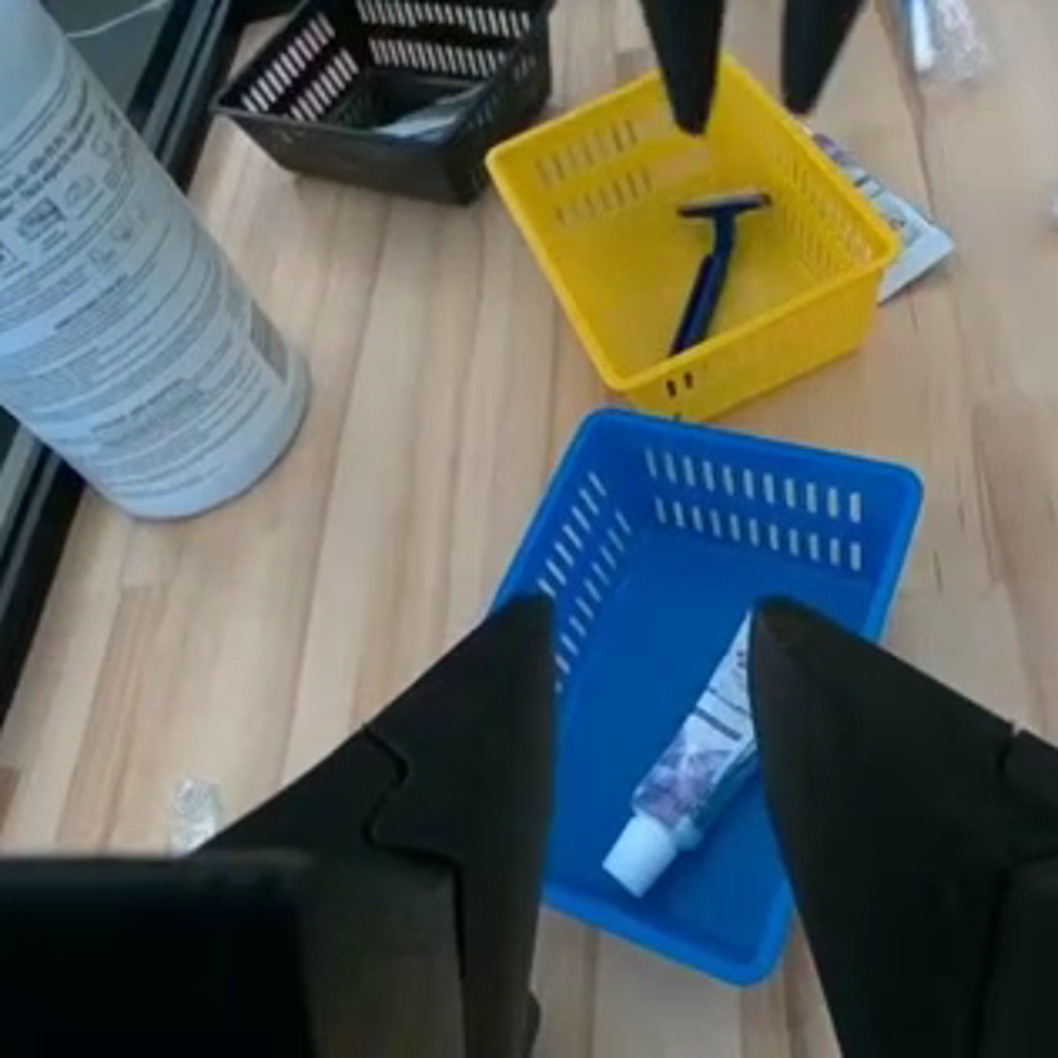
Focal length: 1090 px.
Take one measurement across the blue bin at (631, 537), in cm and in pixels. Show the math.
True size ≈ 15.3 cm
Edges: (592, 926), (745, 437)
Apparent size = √((745 − 592)² + (926 − 437)²) = 512 px
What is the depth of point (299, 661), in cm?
41.5
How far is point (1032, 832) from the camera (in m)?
0.061
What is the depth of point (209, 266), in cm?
42.0
